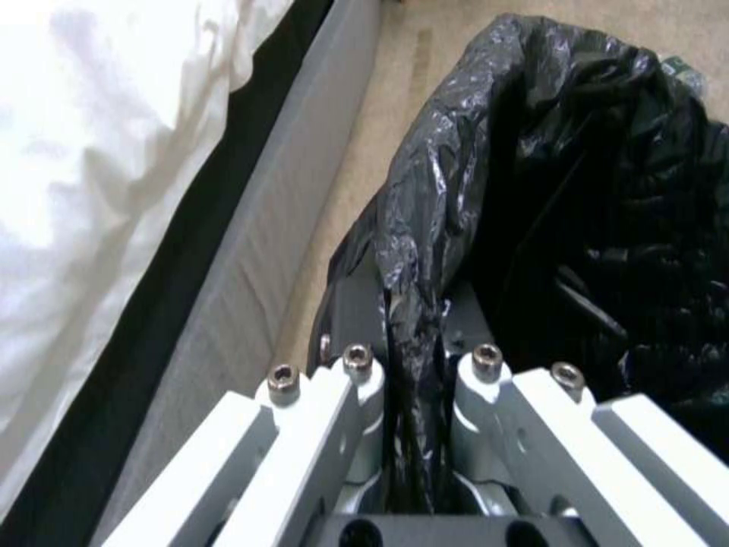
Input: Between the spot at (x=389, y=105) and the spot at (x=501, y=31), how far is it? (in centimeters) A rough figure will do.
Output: Straight line: 85 centimeters.
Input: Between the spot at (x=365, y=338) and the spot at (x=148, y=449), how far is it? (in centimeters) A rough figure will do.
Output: Straight line: 35 centimeters.
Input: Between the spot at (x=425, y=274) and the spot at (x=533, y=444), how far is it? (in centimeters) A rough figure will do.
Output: Straight line: 4 centimeters.
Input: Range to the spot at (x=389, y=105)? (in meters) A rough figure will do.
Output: 0.95 meters from the camera.
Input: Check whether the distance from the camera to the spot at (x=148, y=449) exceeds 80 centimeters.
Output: no
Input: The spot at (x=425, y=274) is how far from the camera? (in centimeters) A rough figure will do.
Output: About 10 centimeters.
